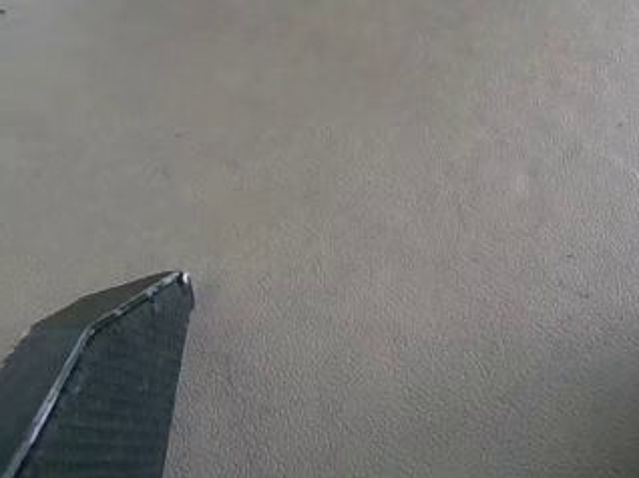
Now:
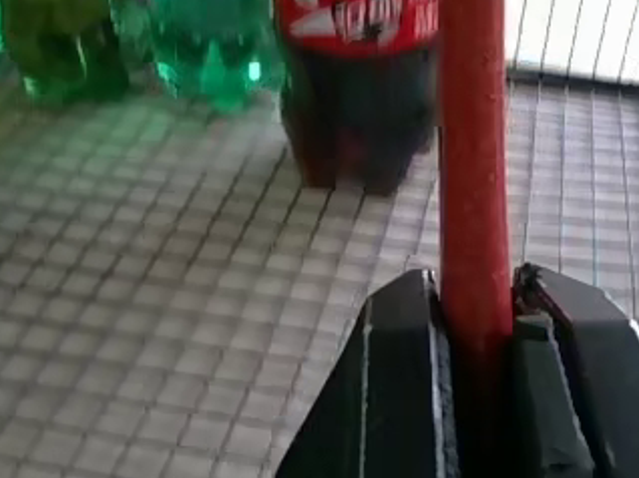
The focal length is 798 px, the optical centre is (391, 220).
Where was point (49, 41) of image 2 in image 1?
out of view
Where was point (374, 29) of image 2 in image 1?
out of view
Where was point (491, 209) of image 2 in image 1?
moved
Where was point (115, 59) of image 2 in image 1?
out of view
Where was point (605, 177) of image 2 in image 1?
out of view
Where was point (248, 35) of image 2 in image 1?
out of view
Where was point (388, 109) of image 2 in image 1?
out of view
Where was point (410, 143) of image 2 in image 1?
out of view
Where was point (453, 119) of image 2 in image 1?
moved
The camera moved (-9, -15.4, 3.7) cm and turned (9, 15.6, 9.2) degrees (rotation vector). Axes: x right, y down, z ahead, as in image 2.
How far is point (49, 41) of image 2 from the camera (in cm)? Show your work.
Same point in image 1: out of view, so can't triangulate
Estimated depth ≈ 31.2 cm
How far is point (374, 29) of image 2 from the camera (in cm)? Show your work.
Same point in image 1: out of view, so can't triangulate
Estimated depth ≈ 24.7 cm
